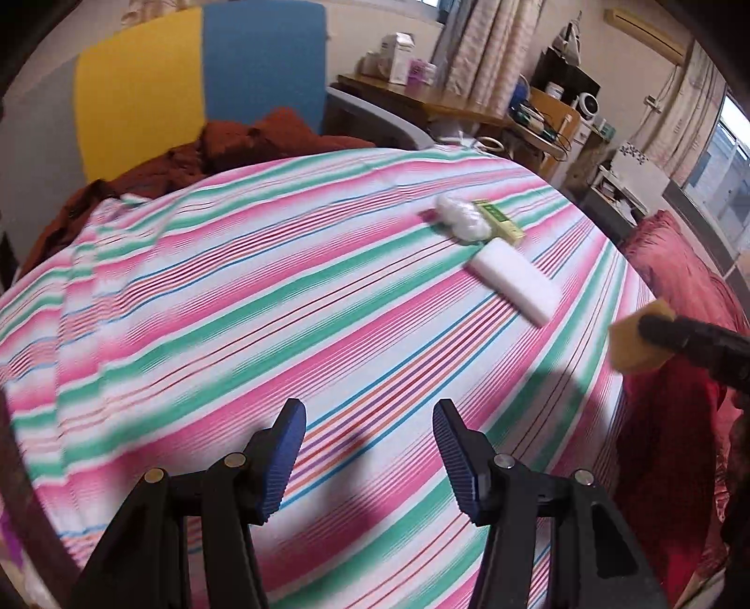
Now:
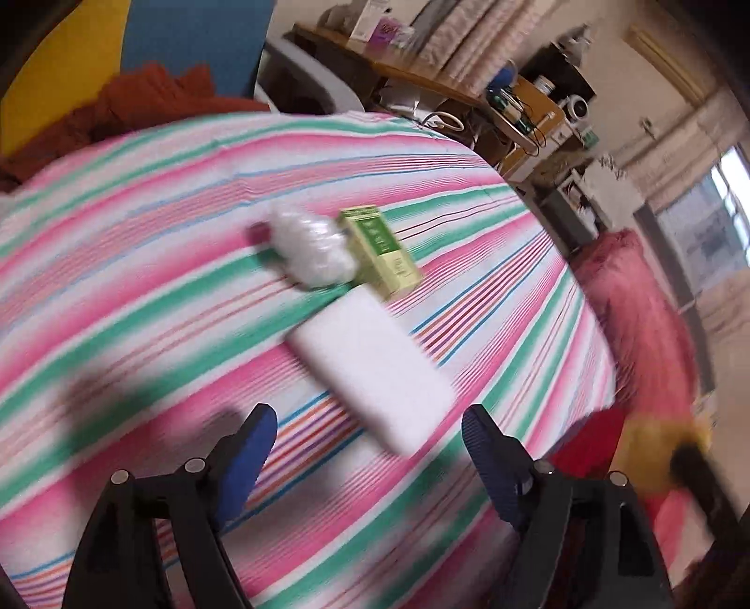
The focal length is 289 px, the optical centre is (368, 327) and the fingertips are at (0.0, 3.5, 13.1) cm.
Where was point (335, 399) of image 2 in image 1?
[500, 296]
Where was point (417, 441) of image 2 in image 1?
[550, 315]
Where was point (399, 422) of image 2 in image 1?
[539, 303]
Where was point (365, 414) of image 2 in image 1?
[520, 300]
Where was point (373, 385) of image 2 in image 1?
[522, 284]
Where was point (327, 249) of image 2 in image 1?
[476, 218]
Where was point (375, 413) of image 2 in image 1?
[526, 298]
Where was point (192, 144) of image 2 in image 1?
[349, 166]
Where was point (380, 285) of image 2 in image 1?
[506, 238]
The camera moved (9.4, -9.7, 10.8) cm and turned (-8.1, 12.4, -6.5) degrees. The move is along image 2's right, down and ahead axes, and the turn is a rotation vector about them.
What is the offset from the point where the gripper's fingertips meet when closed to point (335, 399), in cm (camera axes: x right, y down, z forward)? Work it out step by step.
Same point in image 1: (500, 296)
Lens distortion: small
Without the rotation = (500, 296) rotated by (8.1, -12.4, 6.5) degrees = (437, 269)
Disparity in y = 269 - 399 = -130 px
Pixels from centre = 269 - 327 = -58 px
Depth = (focal length * move down - pixels from centre * move ahead) / disparity = (289 * (-9.7) - (-58) * 10.8) / (-130) = (-2803.3 - (-626.4)) / (-130) = -2176.9 / (-130) = 16.7 cm
Right of the camera: about -2.0 cm
Down from the camera: about 4.3 cm
From the fingertips = (right, down, depth) - fingertips = (-2.0, 4.3, 16.7) - (0.0, 3.5, 13.1) = (-2.0, 0.8, 3.6) cm
Would the fingertips close on that exact spot? no
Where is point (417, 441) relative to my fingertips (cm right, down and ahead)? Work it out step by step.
Same point in image 1: (550, 315)
Lens distortion: large, but it mostly cancels out here
Without the rotation = (550, 315) rotated by (8.1, -12.4, 6.5) degrees = (476, 292)
Disparity in y = 292 - 441 = -149 px
Pixels from centre = 292 - 327 = -35 px
Depth = (focal length * move down - pixels from centre * move ahead) / disparity = (289 * (-9.7) - (-35) * 10.8) / (-149) = (-2803.3 - (-378)) / (-149) = -2425.3 / (-149) = 16.3 cm
Right of the camera: about 2.9 cm
Down from the camera: about 6.8 cm
From the fingertips = (right, down, depth) - fingertips = (2.9, 6.8, 16.3) - (0.0, 3.5, 13.1) = (2.9, 3.3, 3.2) cm
Would the fingertips close on that exact spot? no
